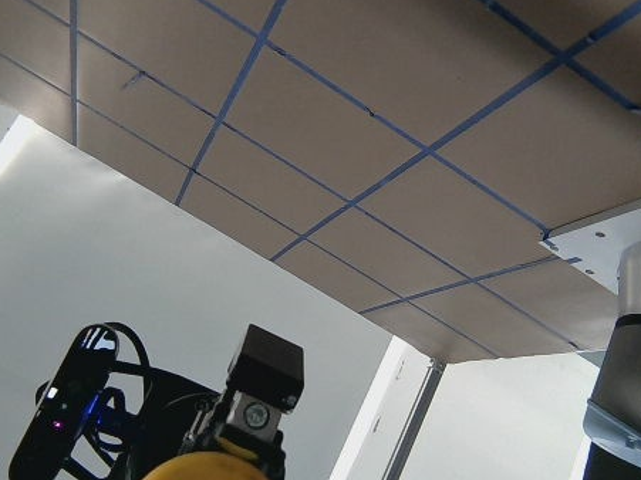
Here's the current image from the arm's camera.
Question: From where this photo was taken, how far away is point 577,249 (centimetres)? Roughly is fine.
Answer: About 85 cm

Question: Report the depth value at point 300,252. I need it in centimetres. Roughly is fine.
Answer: About 134 cm

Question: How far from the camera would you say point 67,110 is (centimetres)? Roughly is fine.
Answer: About 123 cm

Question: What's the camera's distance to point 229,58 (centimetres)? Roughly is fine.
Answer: About 85 cm

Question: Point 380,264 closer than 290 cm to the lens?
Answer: Yes

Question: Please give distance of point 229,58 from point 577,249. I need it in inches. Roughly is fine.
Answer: About 20 in

